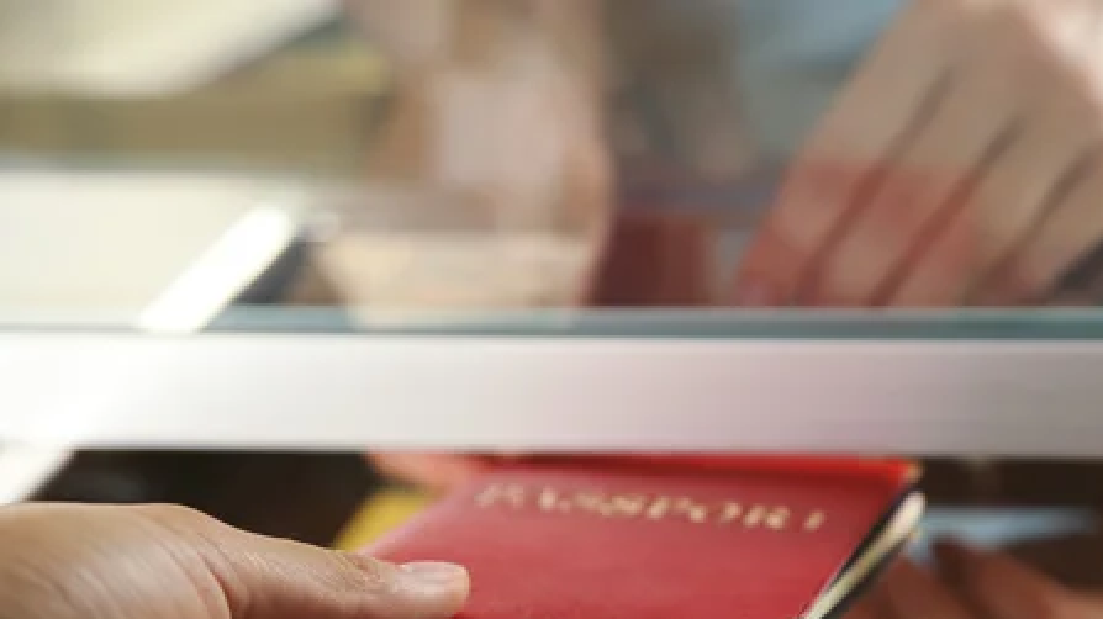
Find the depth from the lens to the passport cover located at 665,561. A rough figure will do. 522 mm
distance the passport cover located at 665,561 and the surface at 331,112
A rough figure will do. 141 mm
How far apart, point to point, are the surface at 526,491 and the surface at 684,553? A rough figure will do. 52 mm
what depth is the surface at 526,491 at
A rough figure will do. 564 mm
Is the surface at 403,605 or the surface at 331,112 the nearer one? The surface at 403,605
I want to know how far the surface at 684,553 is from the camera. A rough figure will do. 525 mm
